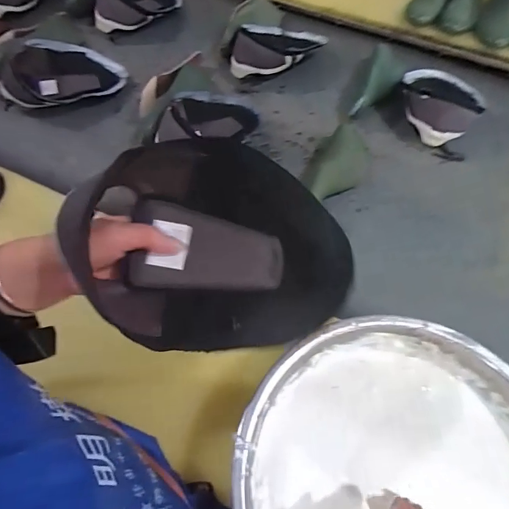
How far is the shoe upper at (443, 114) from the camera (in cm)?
82.4
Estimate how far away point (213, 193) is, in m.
0.279
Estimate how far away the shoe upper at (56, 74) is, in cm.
86.0
